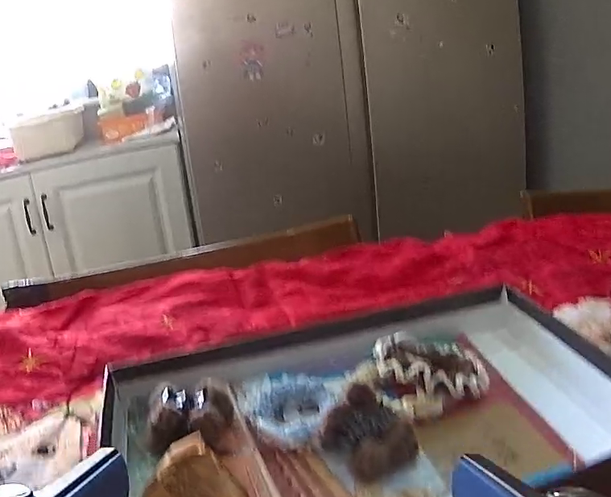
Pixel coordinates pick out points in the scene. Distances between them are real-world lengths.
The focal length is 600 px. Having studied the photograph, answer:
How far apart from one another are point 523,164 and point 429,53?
0.42 m

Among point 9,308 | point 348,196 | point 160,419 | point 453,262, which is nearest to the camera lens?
point 160,419

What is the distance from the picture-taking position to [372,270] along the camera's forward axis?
0.61 meters

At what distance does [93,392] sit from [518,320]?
1.132ft

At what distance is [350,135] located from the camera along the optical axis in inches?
58.13

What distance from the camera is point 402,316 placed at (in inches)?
17.91

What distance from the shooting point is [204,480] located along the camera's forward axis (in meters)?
0.30

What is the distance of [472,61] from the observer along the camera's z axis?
1497 millimetres

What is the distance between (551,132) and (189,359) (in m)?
1.44

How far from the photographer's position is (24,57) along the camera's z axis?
195.2 centimetres

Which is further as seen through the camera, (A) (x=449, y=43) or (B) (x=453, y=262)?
(A) (x=449, y=43)

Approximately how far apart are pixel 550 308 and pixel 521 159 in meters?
1.21

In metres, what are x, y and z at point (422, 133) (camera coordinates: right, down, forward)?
(0.300, -0.301, 1.517)

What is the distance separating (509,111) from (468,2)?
31.9 cm

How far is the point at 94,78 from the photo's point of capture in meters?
1.95

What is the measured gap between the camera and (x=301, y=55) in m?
1.39

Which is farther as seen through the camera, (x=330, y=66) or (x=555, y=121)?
(x=555, y=121)

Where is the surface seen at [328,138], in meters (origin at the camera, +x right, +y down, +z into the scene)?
(0.056, -0.274, 1.468)

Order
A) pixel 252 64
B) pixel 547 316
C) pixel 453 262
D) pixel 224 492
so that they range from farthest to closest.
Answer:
pixel 252 64 → pixel 453 262 → pixel 547 316 → pixel 224 492

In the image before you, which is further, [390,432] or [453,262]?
[453,262]

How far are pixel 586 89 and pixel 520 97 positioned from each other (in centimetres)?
20.7

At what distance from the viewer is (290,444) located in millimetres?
347

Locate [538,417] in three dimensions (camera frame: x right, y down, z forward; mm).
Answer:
(151, 106, 356)
